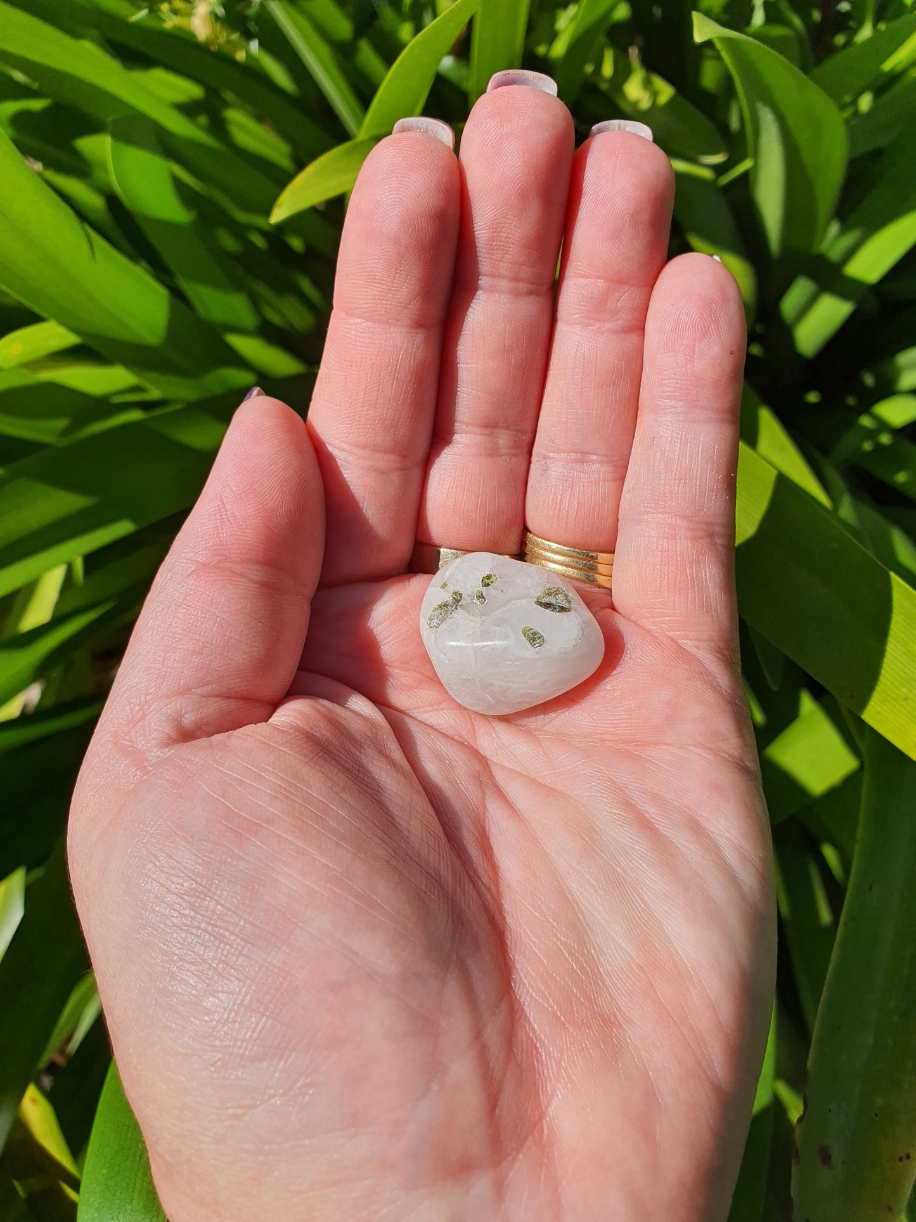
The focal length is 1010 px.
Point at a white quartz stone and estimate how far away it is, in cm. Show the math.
Location: (506, 632)
Endpoints: (423, 602), (599, 664)
Span in the image = sqrt((599 - 423)**2 + (664 - 602)**2) = 187 px
Real span ~ 3.0 cm
Distance = focal length * real span / span in the image = 1010 * 3.0 / 187 = 16.2 cm
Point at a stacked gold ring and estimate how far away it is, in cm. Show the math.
Location: (570, 561)
Endpoints: (525, 546), (611, 573)
Span in the image = sqrt((611 - 525)**2 + (573 - 546)**2) = 90 px
Real span ~ 1.6 cm
Distance = focal length * real span / span in the image = 1010 * 1.6 / 90 = 18.0 cm
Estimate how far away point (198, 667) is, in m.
0.143
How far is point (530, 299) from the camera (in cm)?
18.0
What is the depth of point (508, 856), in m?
0.146
